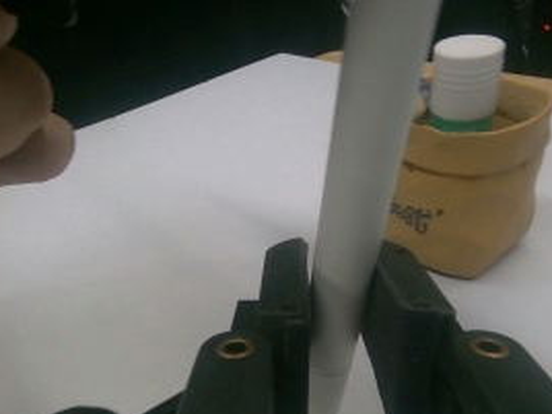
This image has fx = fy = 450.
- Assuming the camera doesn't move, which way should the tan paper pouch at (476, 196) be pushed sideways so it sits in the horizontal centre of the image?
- left
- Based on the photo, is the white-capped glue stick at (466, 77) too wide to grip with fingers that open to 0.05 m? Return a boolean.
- false
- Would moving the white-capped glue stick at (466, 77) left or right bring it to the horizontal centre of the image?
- left
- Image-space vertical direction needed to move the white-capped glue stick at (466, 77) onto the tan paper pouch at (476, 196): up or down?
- down
